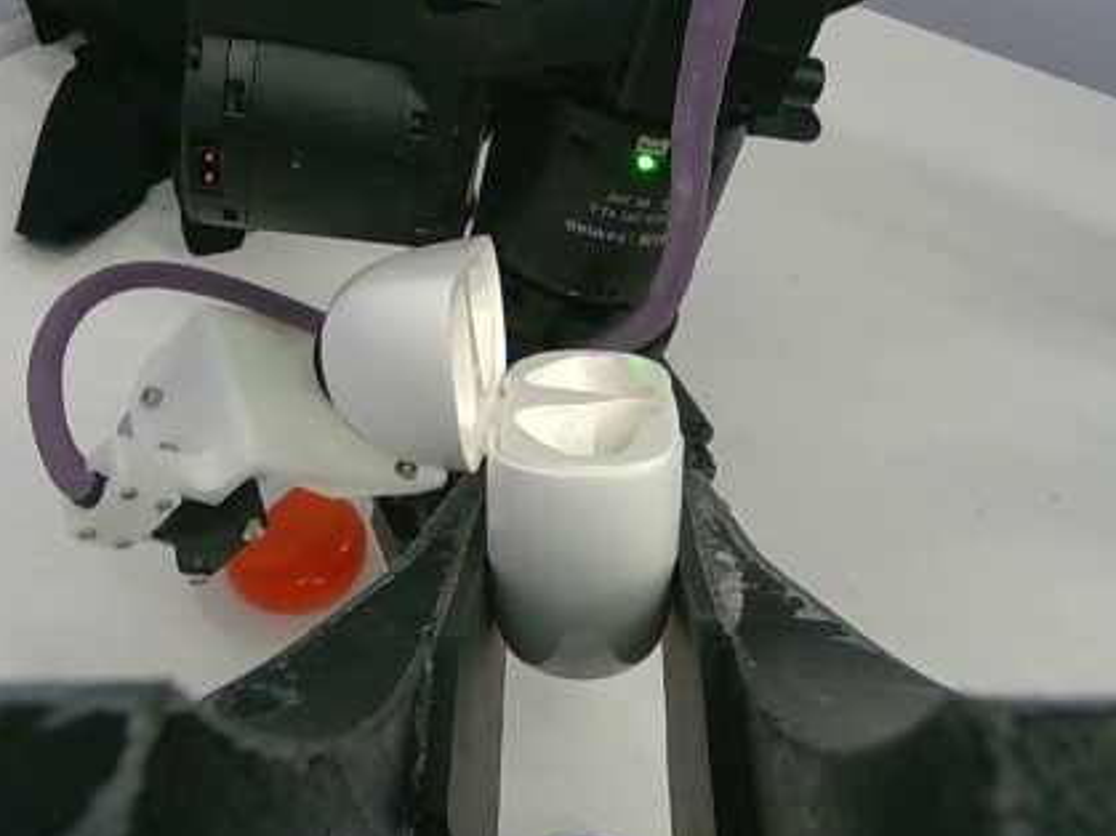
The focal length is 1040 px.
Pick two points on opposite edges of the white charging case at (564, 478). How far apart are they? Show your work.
Real size ≈ 4.8 cm
Opposite edges: (403, 256), (664, 616)
Apparent size = √((664 − 403)² + (616 − 256)²) = 445 px
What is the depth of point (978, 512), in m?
0.421
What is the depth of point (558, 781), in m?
0.327
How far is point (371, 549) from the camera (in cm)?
37.9
